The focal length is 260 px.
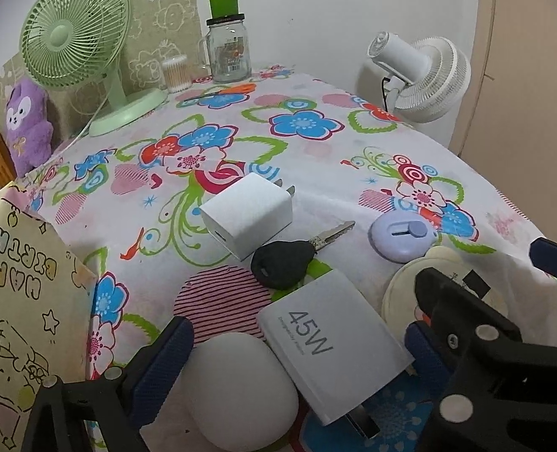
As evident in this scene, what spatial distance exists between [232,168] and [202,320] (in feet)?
0.439

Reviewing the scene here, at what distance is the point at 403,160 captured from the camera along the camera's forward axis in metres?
0.216

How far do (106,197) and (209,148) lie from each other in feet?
0.387

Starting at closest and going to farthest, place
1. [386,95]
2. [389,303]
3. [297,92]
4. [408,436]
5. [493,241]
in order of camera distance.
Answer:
[408,436]
[389,303]
[493,241]
[297,92]
[386,95]

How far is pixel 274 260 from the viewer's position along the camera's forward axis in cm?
14.8

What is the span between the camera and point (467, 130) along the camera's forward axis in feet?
2.909

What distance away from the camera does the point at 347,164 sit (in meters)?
0.215

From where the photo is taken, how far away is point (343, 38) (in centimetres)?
57.8

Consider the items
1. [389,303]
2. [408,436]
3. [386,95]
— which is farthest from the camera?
[386,95]

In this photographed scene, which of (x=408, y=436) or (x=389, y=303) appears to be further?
(x=389, y=303)

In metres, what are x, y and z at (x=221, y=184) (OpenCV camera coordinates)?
(-0.046, -0.034, 0.207)

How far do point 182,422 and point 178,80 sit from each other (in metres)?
0.556

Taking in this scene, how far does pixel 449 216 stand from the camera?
16.4 cm

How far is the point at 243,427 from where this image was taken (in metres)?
0.078

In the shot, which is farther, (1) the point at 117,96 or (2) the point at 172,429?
(1) the point at 117,96

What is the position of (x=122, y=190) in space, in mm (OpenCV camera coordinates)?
(-156, -38, 224)

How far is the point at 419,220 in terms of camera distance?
0.152 metres

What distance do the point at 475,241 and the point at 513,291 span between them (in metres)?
0.047

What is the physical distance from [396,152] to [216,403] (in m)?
0.244

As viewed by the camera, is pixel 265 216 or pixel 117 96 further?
pixel 117 96

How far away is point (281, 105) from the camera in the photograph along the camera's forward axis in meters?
0.324

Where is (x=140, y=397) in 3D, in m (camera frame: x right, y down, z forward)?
(-0.045, 0.052, 0.060)

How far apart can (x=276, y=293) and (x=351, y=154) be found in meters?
0.152
